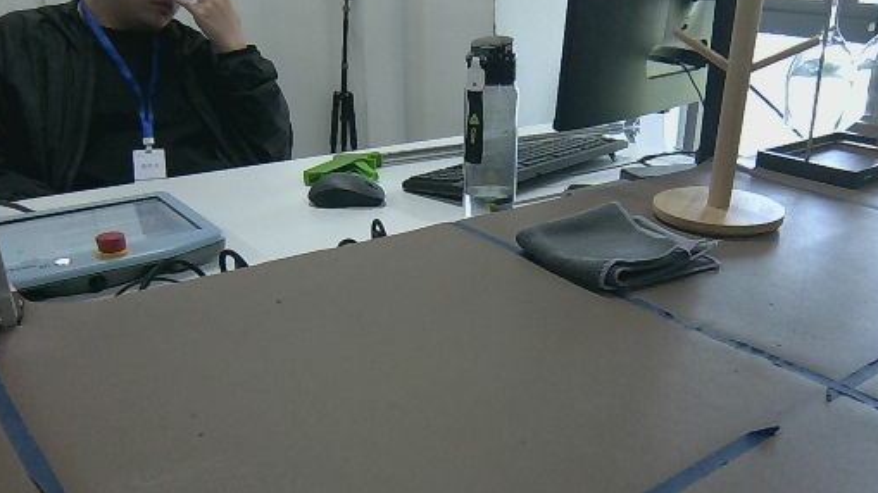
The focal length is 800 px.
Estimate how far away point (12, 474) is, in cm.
38.9
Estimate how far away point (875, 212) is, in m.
0.843
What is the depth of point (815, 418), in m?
0.460
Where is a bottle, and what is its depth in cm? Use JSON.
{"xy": [492, 61], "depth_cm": 96.0}
